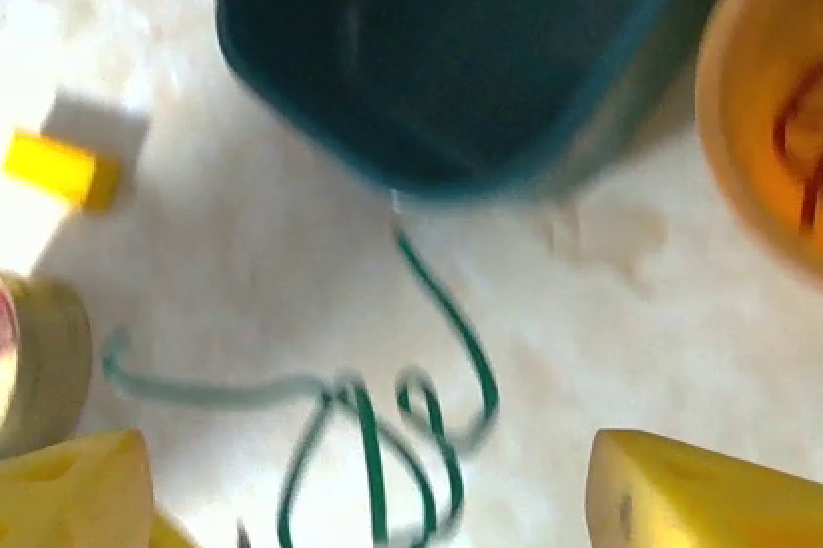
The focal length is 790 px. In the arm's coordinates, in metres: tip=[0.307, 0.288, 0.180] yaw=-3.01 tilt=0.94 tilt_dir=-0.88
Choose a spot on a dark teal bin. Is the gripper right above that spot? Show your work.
Dark teal bin: pixel (469, 26)
Where the gripper would land: (716, 436)
Error right in the picture ≈ -0.069 m
Error up in the picture ≈ 0.150 m
Picture right, in the arm's axes = (cos(yaw), sin(yaw)) = (cos(-3.01), sin(-3.01)) = (-0.991, -0.131)
Picture up, in the arm's axes = (-sin(yaw), cos(yaw)) = (0.131, -0.991)
Move = error right · picture right + error up · picture up = -0.069 · (-0.991, -0.131) + 0.150 · (0.131, -0.991) = (0.088, -0.140) m
Goal = tip + move = (0.307, 0.288) + (0.088, -0.140) = (0.395, 0.148) m
Length of the move = √(0.088² + (-0.140)²) = 0.165 m
Lined up (within 0.02 m)? 0.165 ≥ 0.02, so no
